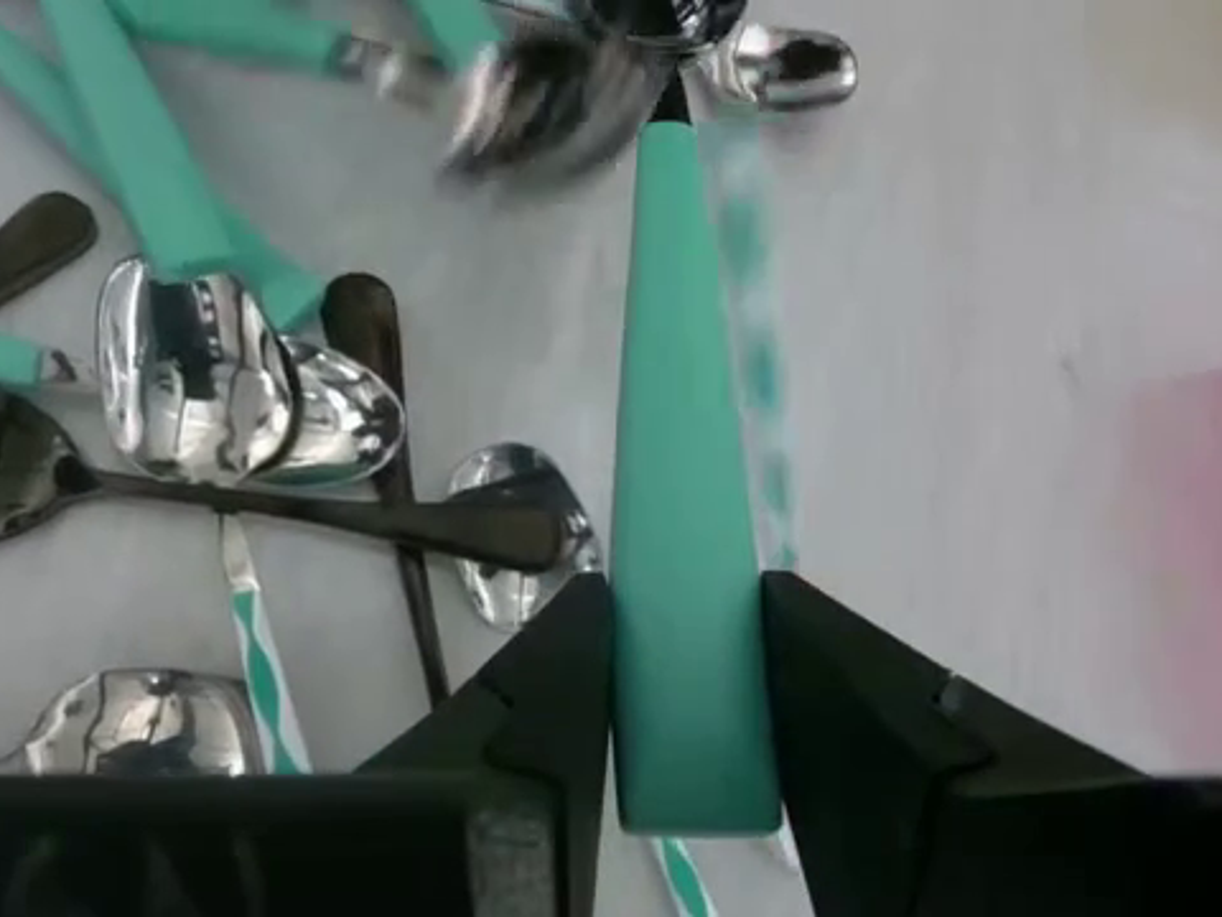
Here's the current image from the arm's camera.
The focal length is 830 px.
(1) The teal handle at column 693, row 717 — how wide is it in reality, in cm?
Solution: 1.6
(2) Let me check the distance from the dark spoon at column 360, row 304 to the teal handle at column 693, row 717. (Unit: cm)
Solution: 17.0
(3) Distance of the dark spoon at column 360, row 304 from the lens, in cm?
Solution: 22.4
